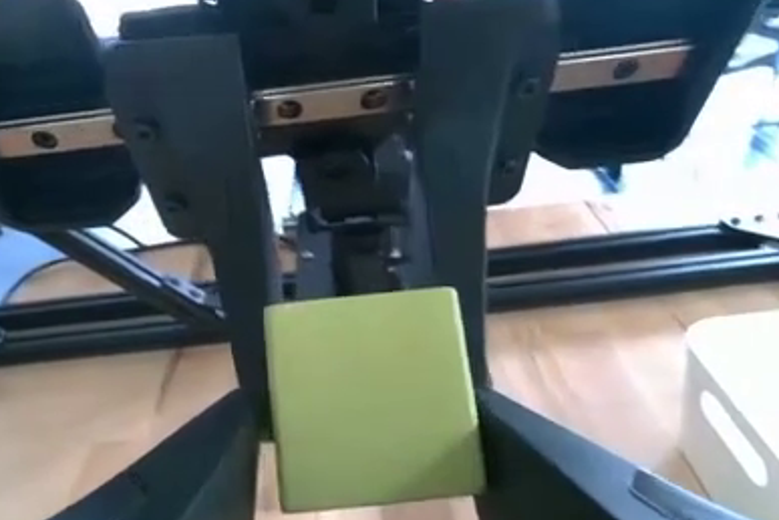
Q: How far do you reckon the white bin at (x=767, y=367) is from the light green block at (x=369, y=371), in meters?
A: Around 0.39 meters, point to point.
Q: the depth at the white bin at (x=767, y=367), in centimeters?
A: I'd estimate 39 centimeters.
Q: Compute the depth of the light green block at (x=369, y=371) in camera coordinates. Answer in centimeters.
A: Somewhere near 10 centimeters.
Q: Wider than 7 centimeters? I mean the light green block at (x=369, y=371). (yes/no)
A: no
